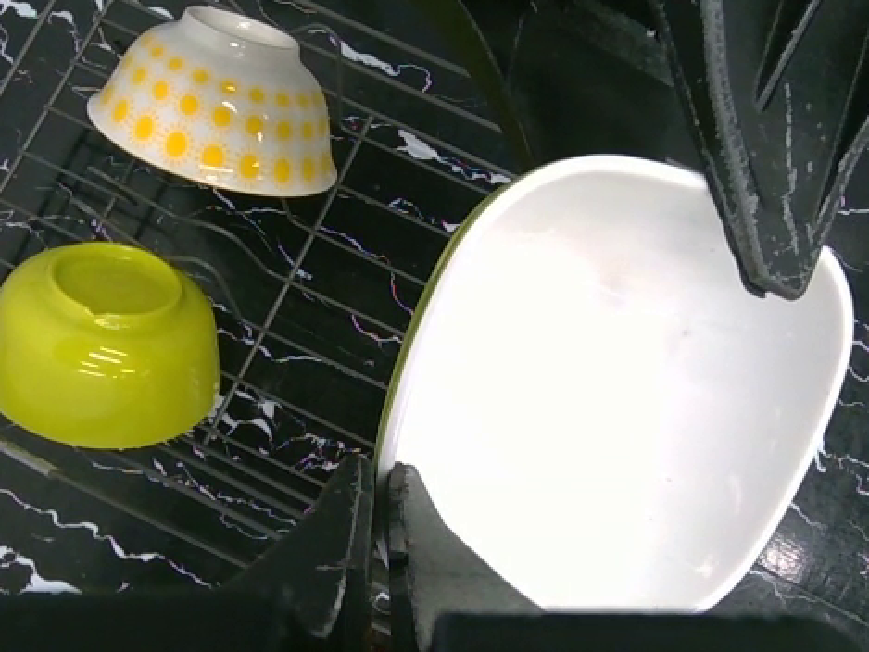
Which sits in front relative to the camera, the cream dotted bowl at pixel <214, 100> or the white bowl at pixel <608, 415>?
the white bowl
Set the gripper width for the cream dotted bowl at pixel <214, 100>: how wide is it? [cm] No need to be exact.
approx. 10 centimeters
